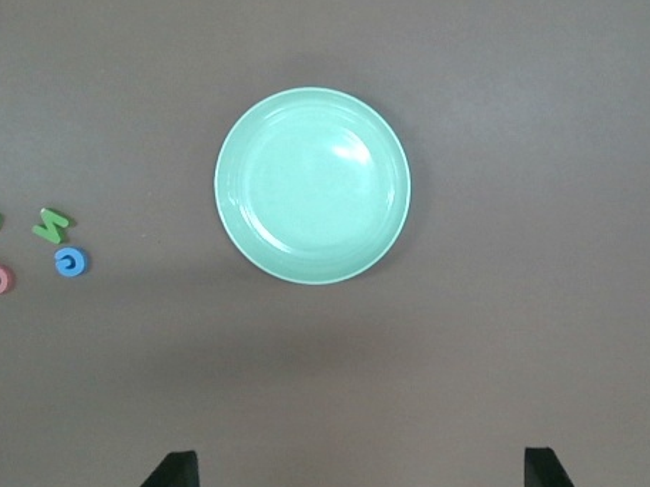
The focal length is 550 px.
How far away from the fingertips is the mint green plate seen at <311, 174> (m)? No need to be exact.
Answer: Around 0.45 m
